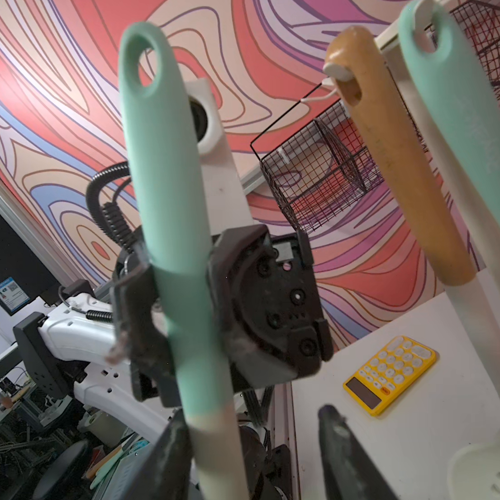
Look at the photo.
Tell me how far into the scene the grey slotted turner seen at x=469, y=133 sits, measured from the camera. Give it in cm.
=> 12.0 cm
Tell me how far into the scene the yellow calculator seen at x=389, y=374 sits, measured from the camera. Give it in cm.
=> 49.1 cm
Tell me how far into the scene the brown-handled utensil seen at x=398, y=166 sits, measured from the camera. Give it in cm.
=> 13.7 cm
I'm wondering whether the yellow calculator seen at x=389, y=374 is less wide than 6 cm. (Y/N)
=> N
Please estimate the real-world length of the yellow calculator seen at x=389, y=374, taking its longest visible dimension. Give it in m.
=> 0.140 m
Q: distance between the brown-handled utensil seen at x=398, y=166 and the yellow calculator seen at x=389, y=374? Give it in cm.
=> 44.5 cm
